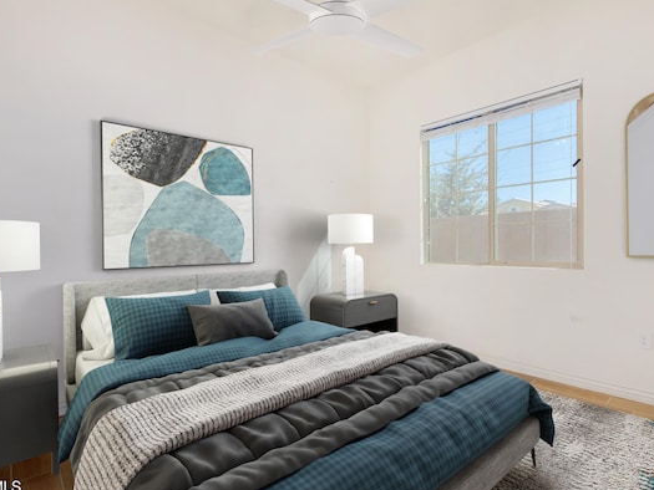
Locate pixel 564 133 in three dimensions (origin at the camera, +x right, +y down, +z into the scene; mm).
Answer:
(1869, -875, 3184)

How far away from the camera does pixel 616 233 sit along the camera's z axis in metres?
2.85

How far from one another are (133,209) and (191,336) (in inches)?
42.3

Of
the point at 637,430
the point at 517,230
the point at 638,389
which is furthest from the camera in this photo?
the point at 517,230

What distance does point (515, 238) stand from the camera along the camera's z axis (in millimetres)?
3524

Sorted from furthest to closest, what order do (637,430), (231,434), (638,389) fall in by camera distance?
(638,389)
(637,430)
(231,434)

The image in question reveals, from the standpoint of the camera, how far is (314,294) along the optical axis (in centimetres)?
415

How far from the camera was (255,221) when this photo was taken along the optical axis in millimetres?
3672

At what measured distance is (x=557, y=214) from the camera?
3240mm

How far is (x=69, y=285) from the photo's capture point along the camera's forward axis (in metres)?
2.61

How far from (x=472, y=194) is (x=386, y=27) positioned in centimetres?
165

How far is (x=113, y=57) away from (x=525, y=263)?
11.6ft

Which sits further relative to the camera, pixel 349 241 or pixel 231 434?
pixel 349 241

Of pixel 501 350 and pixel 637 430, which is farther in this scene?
pixel 501 350

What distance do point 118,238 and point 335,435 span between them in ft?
7.30

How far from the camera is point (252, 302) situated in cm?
276

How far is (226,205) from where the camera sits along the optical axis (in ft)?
11.2

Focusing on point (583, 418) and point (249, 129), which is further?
point (249, 129)

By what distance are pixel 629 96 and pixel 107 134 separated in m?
3.60

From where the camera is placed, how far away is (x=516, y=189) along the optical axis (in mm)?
3521

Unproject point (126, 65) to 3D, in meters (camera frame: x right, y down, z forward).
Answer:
(-1.43, -1.28, 2.91)

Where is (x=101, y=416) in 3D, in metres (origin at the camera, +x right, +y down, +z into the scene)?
(-0.84, 0.64, 1.53)

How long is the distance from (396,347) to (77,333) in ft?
6.62
